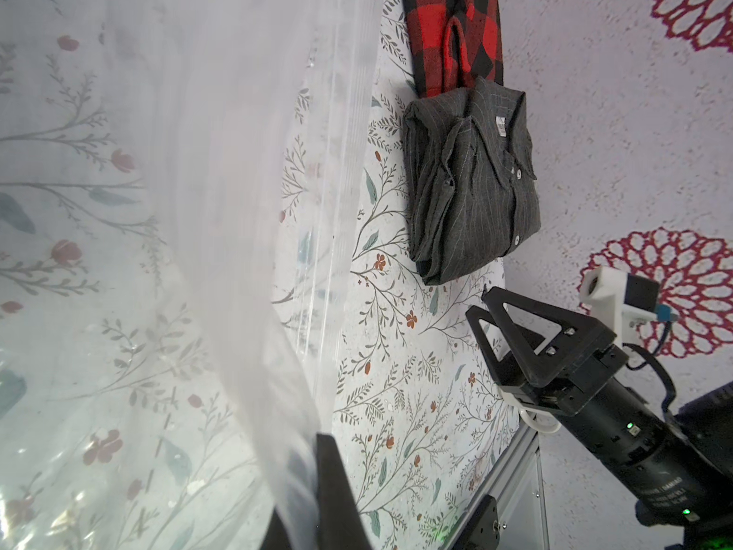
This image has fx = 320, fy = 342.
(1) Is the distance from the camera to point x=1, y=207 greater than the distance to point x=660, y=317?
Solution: No.
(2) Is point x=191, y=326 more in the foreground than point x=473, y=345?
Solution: Yes.
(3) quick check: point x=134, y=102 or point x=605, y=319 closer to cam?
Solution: Point x=134, y=102.
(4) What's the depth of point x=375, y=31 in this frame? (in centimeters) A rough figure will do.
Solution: 30 centimeters.
